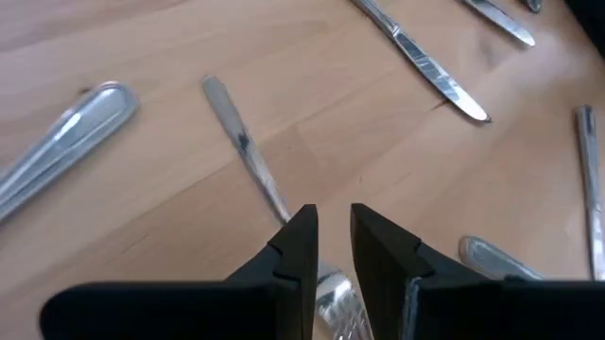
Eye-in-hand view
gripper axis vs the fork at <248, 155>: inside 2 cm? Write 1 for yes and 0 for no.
0
